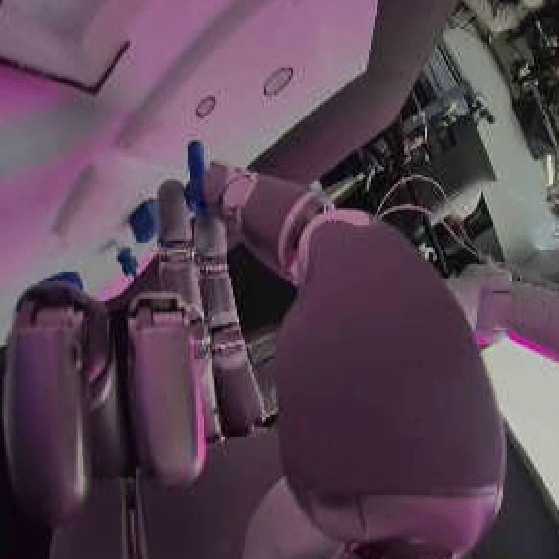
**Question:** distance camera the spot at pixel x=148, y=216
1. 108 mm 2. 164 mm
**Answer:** 2

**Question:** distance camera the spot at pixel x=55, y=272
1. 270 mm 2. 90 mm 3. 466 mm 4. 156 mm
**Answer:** 4

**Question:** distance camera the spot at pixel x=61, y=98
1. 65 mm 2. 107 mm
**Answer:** 1

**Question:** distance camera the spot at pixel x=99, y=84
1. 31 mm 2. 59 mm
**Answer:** 2

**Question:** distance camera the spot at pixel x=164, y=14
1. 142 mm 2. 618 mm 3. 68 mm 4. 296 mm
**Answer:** 3

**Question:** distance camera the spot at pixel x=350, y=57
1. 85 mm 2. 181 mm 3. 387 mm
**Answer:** 2

